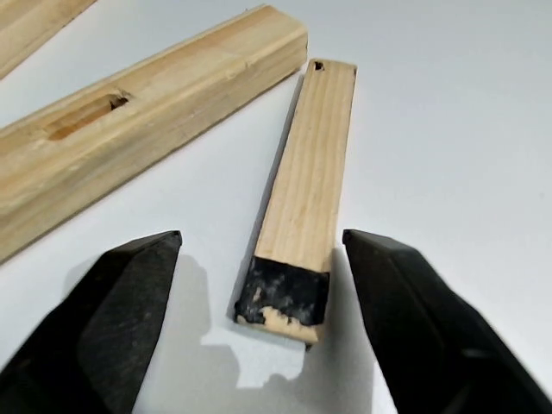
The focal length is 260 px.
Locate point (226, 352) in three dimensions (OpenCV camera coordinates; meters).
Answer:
(-0.014, 0.043, 0.086)

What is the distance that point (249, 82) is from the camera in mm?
129

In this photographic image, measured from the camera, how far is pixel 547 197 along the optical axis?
0.118 m

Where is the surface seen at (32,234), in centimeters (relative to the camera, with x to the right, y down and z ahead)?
(-8.7, 0.4, 9.6)

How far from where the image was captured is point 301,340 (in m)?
0.083

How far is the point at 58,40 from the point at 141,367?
0.190m

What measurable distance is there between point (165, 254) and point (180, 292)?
0.064 ft

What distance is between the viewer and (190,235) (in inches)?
4.15

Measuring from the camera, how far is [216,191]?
0.378 ft

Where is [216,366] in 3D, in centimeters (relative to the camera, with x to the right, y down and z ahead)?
(-1.7, 4.6, 8.4)

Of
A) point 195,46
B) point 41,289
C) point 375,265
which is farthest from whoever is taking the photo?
point 195,46

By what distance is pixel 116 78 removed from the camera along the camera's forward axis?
112 millimetres

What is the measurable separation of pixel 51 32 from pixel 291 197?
0.586 ft

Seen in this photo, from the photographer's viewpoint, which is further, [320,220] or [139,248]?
[320,220]

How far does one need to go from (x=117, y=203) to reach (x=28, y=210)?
2.8 centimetres

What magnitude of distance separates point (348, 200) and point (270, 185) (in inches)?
1.37

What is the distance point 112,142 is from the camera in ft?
0.322

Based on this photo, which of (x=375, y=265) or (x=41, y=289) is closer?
(x=375, y=265)

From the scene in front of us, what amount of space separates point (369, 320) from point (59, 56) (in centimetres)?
20.1

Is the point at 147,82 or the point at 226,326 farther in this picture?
the point at 147,82

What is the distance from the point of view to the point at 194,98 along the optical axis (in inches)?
4.43

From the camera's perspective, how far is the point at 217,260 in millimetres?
101

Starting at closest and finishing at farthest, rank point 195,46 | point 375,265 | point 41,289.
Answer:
point 375,265 < point 41,289 < point 195,46
